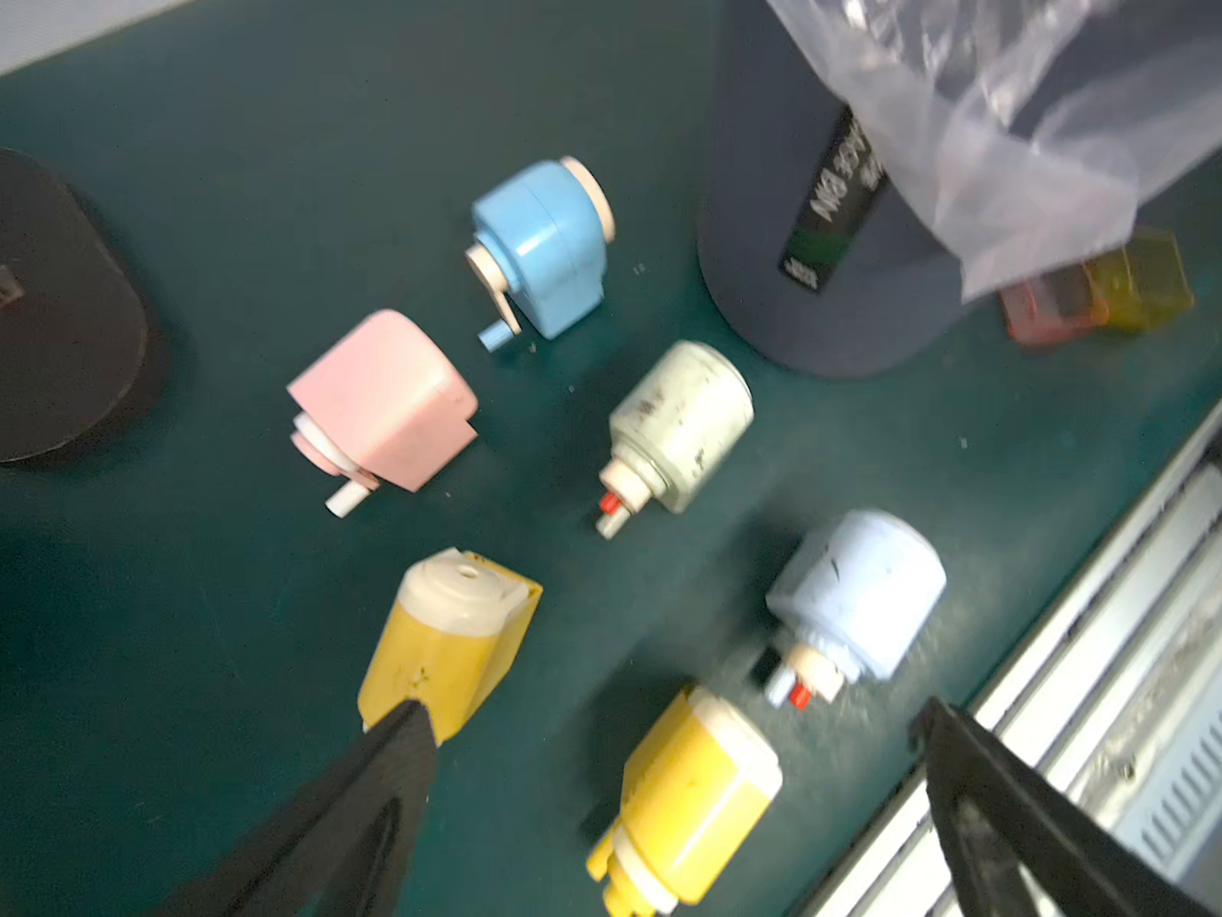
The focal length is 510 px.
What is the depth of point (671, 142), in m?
0.395
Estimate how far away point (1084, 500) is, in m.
0.347
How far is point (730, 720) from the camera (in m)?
0.218
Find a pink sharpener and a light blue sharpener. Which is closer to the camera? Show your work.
Pink sharpener: pixel (387, 403), depth: about 24.4 cm
Light blue sharpener: pixel (544, 221), depth: about 27.5 cm
Compare the depths: 24.4 < 27.5
Answer: pink sharpener
